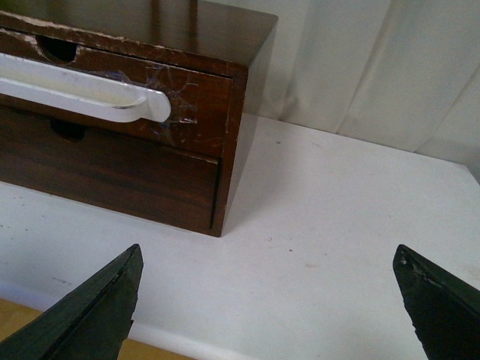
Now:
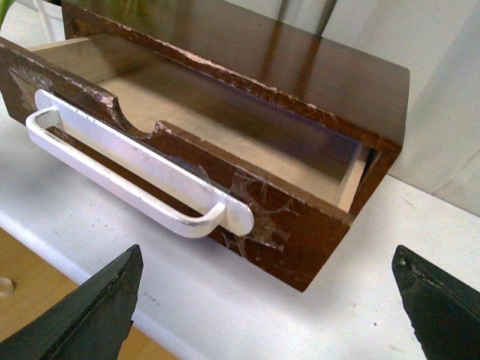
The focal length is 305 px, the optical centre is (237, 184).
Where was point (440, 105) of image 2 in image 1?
[317, 46]
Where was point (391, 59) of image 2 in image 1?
[265, 11]
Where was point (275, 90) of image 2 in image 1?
[122, 39]
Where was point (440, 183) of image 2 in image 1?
[339, 121]
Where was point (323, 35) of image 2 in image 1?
out of view
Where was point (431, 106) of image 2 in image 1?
[311, 50]
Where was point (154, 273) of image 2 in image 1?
[62, 257]
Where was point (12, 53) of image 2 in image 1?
out of view
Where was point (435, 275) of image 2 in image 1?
on the gripper
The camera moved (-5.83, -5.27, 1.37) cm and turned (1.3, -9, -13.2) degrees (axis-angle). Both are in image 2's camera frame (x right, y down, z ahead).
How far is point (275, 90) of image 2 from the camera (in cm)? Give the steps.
Same point in image 1: (122, 39)
Lens distortion: small
Without the rotation = (122, 39) rotated by (-1.3, 9, 13.2) degrees = (208, 36)
Disparity in x = 208 - 275 = -67 px
Pixels from centre = 208 - 237 = -29 px
Depth = (focal length × move right - pixels from centre × move ahead) / disparity = (305 × (-5.83) - (-29) × 1.37) / (-67) = (-1778.15 - (-39.73)) / (-67) = -1738.42 / (-67) = 25.9 cm
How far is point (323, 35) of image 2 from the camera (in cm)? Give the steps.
Same point in image 1: out of view, so can't triangulate
Depth by eye ≈ 50.9 cm
